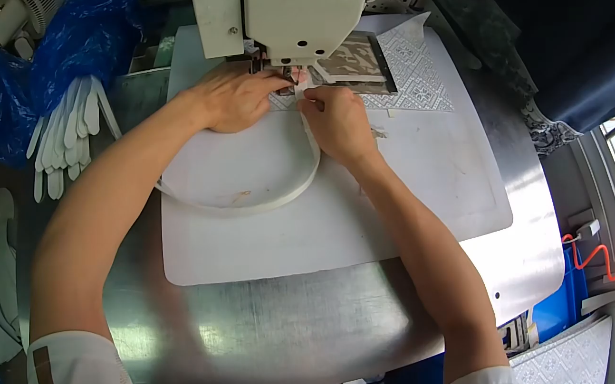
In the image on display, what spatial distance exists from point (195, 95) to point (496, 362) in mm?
455

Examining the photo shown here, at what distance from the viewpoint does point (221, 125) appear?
0.35 meters

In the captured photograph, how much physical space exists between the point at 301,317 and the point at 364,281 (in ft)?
0.28

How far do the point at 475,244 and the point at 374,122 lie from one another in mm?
253

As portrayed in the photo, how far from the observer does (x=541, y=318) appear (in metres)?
0.43

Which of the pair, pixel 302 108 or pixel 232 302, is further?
pixel 302 108

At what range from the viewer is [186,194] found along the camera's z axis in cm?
33.3

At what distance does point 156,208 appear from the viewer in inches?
12.83

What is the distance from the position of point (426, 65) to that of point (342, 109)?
27.0cm

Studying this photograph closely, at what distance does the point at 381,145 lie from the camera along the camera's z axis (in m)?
0.40

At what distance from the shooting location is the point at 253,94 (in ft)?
1.16

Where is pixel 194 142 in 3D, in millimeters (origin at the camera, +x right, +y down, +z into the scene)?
(-146, -64, 355)

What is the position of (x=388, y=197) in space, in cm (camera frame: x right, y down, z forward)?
(8.7, 0.7, 30.8)

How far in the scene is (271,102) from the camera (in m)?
0.39

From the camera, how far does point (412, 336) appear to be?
32.4cm

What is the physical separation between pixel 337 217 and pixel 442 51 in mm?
409

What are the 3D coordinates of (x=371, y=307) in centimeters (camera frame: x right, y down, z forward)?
(7.8, 14.0, 33.0)

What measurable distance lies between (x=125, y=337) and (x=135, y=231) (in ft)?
0.46

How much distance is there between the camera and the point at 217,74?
1.138 ft
